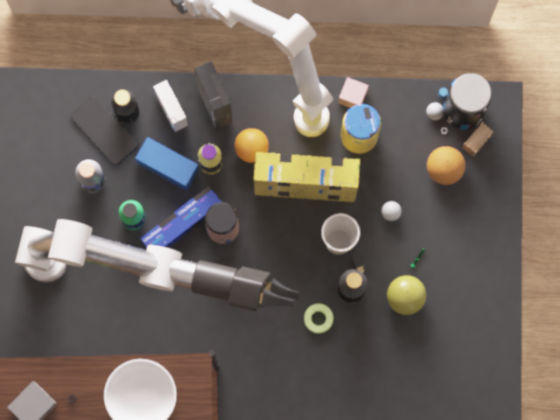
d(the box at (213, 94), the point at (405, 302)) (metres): 0.57
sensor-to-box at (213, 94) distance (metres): 3.52
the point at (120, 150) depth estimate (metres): 3.67
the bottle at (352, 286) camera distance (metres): 3.47
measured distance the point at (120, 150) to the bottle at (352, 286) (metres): 0.58
